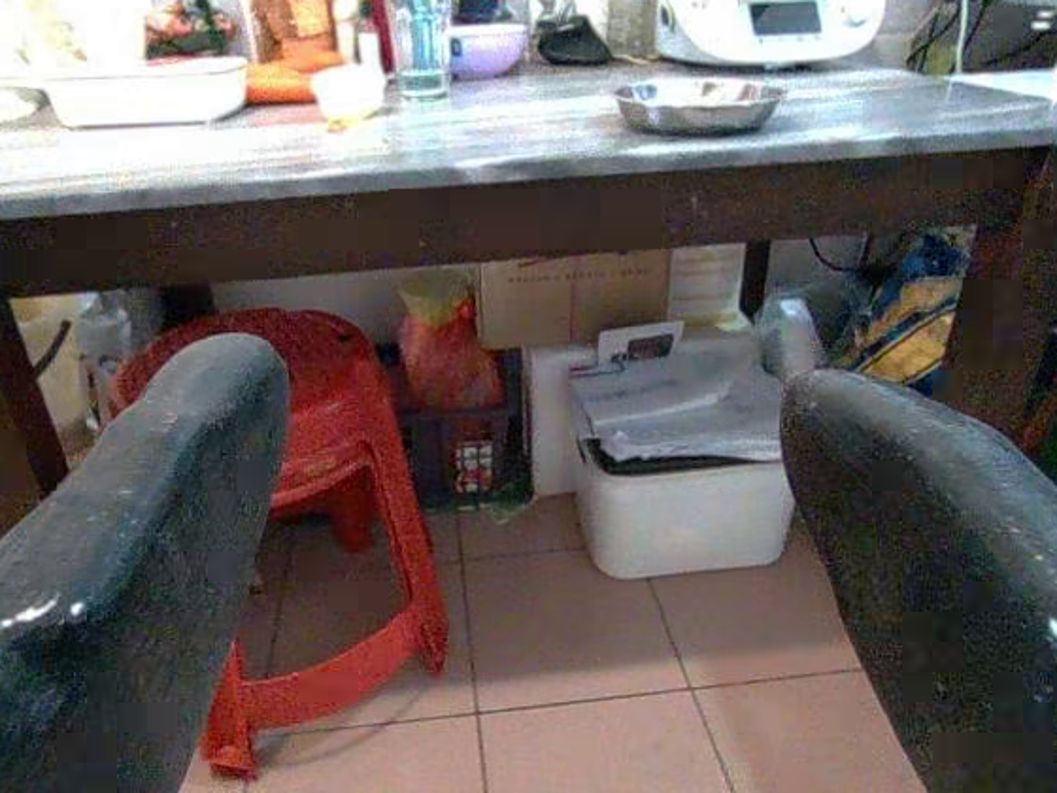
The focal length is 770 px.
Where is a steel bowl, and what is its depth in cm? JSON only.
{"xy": [703, 108], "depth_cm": 65.1}
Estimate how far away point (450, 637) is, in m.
1.08
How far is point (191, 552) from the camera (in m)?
0.07
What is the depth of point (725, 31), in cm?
99.3
